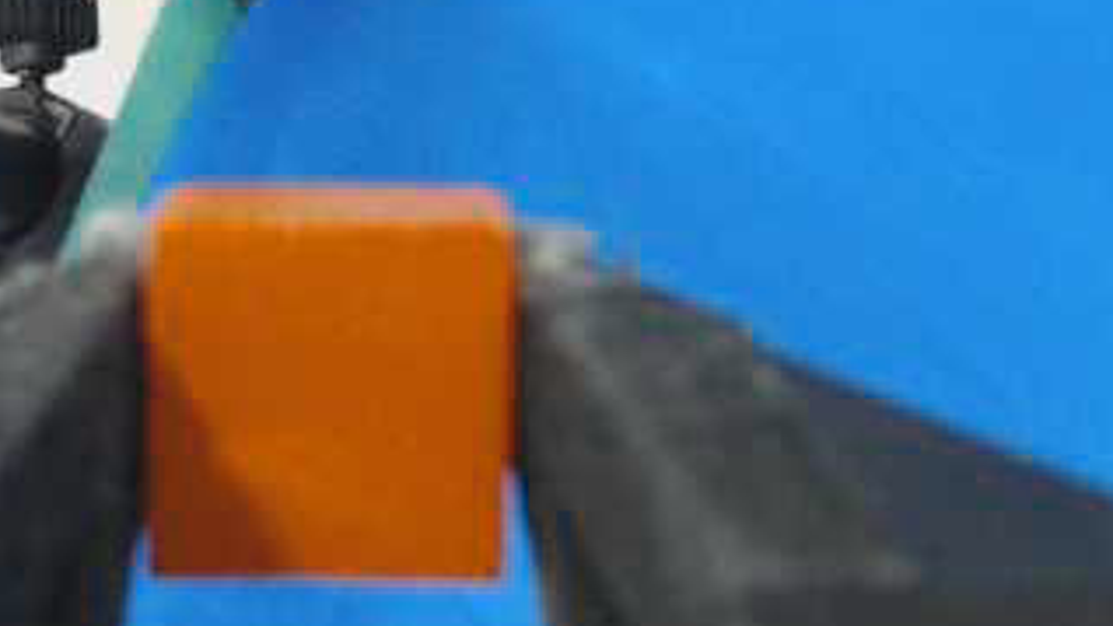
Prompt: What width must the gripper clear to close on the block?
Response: 2 cm

